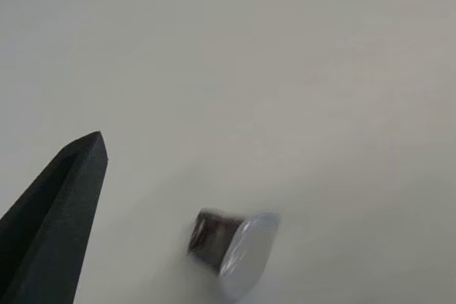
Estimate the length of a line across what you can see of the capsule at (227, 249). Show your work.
Physical size ≈ 3.2 cm
Opposite edges: (190, 237), (267, 262)
Apparent size = √((267 − 190)² + (262 − 237)²) = 81 px
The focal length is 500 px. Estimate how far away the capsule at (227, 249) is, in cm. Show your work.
Distance from the camera = focal length × physical size ÷ apparent size = 500 × 3.2 ÷ 81 = 19.8 cm
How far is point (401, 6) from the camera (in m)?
0.22
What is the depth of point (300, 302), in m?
0.21
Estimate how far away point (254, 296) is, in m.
0.21
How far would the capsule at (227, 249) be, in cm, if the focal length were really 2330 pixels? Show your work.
Distance from the camera = focal length × physical size ÷ apparent size = 2330 × 3.2 ÷ 81 = 92.0 cm
